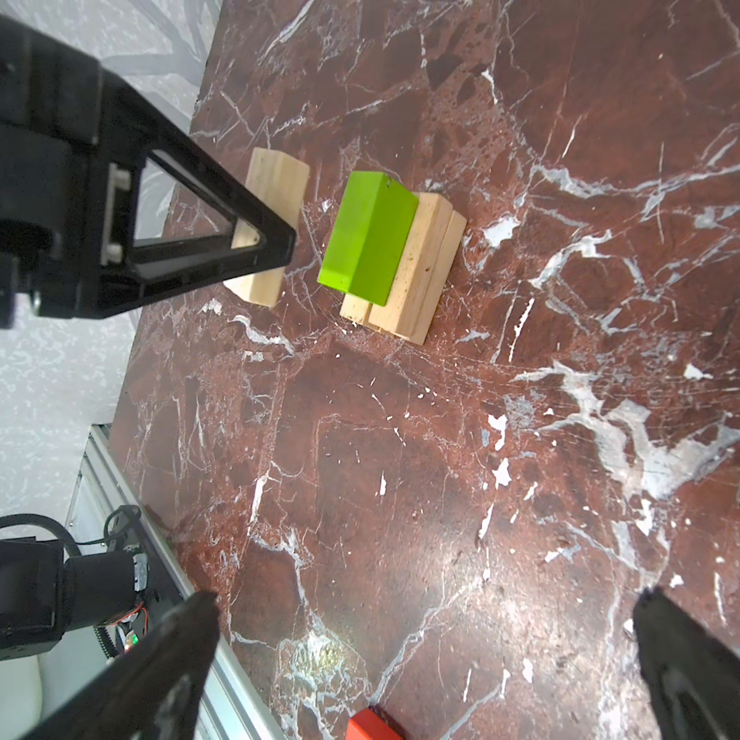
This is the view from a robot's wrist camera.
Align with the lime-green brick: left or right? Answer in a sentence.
For alignment with the lime-green brick, the direction of travel is left.
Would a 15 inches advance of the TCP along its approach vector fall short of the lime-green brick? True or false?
False
